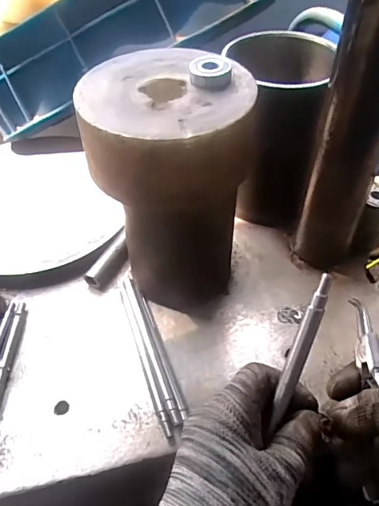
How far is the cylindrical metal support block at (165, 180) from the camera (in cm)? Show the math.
Edge pixels: (166, 48), (166, 307)
True size ≈ 25.2 cm
Size in pixels = 307 − 48 = 259 px
Focal length ≈ 450 px
Depth = focal length × true size ÷ size in pixels = 450 × 25.2 ÷ 259 = 43.8 cm
